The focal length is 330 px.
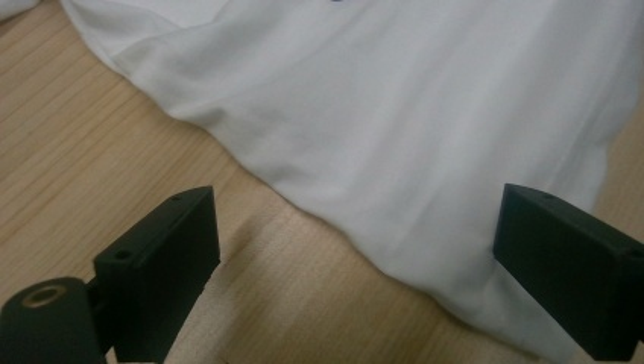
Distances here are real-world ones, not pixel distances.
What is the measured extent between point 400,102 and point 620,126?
0.088m

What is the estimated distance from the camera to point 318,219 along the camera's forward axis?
0.119 m

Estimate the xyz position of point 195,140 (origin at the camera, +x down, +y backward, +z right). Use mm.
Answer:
(-17, -130, -50)

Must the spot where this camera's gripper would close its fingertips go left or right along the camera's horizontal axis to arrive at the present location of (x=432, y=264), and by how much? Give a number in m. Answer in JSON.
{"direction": "right", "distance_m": 0.027}

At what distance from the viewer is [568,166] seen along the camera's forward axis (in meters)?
0.124

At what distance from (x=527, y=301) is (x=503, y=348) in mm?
17

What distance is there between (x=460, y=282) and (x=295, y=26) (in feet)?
0.405

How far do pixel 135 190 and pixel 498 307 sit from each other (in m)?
0.133

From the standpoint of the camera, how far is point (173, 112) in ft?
0.436

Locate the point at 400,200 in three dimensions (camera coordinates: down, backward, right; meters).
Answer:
(0.007, -0.118, 0.028)

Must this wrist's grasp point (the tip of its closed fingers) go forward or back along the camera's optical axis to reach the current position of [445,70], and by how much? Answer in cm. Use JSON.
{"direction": "forward", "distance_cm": 2.3}

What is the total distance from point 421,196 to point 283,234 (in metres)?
0.051

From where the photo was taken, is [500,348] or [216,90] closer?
[500,348]

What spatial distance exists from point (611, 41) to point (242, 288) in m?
0.183

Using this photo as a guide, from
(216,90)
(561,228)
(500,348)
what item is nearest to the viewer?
(561,228)

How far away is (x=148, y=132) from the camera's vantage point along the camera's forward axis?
131 mm

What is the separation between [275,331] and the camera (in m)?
0.106

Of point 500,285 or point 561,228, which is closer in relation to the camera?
point 561,228

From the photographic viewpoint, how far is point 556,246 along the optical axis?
0.238ft

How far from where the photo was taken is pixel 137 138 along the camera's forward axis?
130 millimetres

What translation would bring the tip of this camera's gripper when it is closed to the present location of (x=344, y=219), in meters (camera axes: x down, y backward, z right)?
(0.005, -0.002, -0.002)

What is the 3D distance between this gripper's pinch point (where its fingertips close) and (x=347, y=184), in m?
0.009

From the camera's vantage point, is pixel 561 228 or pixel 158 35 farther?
pixel 158 35

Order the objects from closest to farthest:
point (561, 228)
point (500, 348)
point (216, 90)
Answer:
point (561, 228) → point (500, 348) → point (216, 90)

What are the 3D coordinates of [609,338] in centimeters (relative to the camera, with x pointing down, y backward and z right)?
(3.0, -6.2, 5.4)

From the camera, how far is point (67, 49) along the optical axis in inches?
5.74

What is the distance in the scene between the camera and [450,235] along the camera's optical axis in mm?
113
